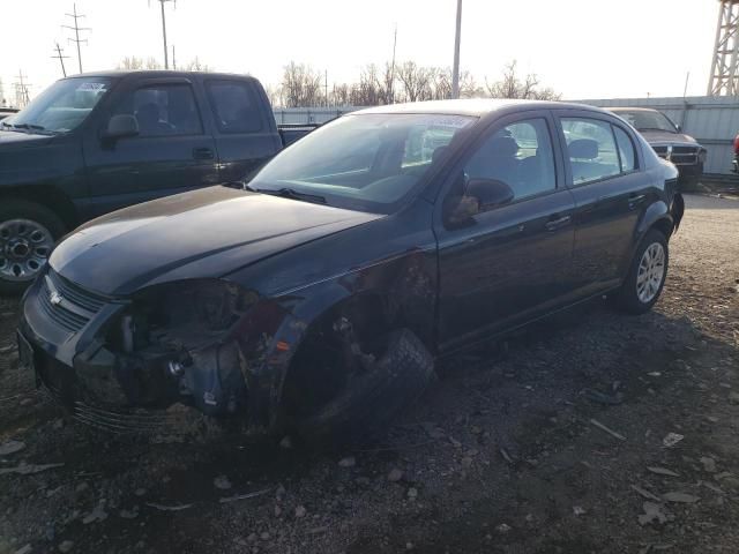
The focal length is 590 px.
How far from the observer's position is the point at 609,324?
195 inches

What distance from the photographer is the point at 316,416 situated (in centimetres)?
271

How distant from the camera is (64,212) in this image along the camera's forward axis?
5.31 metres

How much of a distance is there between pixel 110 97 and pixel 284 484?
4.31 m

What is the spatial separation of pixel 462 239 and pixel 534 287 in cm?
84

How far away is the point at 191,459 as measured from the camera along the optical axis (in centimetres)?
294

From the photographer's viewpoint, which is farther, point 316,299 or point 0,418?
point 0,418

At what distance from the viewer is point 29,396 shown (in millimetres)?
3512

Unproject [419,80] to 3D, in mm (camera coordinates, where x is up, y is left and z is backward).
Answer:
(15723, -4011, -47000)

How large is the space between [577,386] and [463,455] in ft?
3.98

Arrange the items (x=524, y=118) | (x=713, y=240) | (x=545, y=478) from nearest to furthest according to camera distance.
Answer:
(x=545, y=478) → (x=524, y=118) → (x=713, y=240)

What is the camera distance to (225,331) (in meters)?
2.54

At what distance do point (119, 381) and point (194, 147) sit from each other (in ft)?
12.8

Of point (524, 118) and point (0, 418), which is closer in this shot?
point (0, 418)

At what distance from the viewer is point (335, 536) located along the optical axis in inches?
96.5

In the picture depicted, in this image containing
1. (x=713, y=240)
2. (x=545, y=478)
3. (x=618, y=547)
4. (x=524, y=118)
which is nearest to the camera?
(x=618, y=547)

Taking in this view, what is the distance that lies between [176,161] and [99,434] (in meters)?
3.34

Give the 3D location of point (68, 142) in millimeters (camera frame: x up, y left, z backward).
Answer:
(1191, 2663, -5211)

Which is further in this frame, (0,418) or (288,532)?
(0,418)

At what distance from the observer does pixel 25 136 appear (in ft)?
17.1

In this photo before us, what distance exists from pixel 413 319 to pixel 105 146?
374 centimetres

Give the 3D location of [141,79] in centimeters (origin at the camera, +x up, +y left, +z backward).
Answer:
(191, 220, -568)

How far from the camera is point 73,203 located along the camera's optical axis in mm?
5273
